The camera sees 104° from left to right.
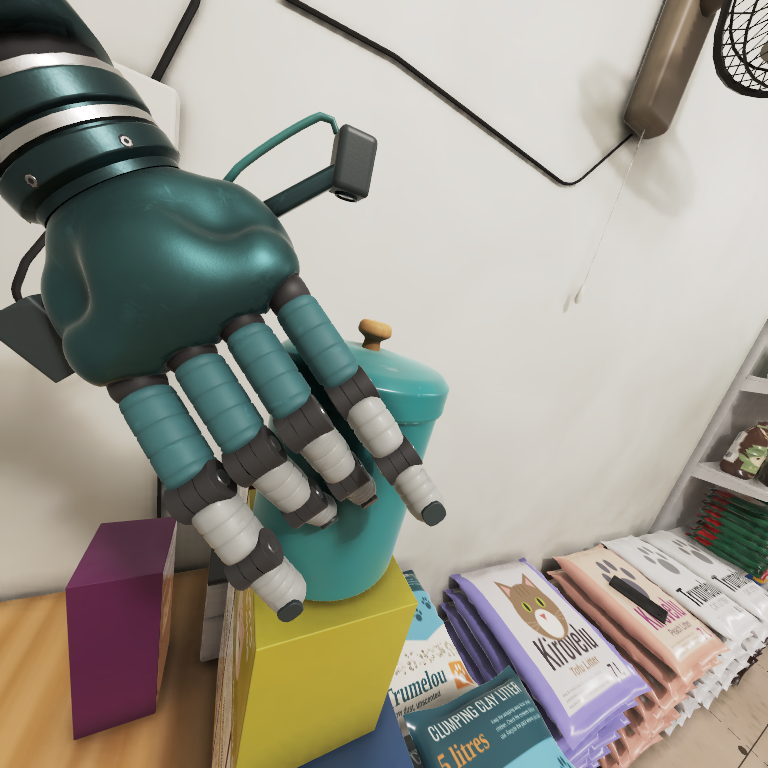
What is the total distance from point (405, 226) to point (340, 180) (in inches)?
17.81

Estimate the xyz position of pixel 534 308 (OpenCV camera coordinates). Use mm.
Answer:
(373, -187, 740)

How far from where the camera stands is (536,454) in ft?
3.133

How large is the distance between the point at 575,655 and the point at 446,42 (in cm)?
135.2

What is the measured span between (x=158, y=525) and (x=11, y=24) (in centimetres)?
46.0

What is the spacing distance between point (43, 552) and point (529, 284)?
1049 millimetres

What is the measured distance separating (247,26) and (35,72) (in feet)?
1.548

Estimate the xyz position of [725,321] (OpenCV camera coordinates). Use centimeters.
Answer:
(135.4, -24.8, 118.5)

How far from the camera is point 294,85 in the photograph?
0.415m

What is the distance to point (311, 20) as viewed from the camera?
40.0cm

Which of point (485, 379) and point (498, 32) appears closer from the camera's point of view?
point (498, 32)

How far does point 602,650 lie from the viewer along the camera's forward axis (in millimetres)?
820

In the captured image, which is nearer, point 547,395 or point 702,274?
point 547,395

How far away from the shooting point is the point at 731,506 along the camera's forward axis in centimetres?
150.2

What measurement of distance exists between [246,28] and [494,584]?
133.0cm

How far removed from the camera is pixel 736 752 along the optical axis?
111.2 centimetres

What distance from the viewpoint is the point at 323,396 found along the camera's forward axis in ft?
0.473

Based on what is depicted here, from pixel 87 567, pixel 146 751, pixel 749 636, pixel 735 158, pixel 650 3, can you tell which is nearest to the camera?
pixel 87 567

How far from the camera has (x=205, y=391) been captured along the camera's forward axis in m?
0.113

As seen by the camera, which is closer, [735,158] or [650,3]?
[650,3]

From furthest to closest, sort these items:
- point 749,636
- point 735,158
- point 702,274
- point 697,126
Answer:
point 749,636, point 702,274, point 735,158, point 697,126

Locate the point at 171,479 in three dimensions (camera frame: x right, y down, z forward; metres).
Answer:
(-0.076, 0.034, 0.108)

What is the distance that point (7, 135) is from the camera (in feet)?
0.285
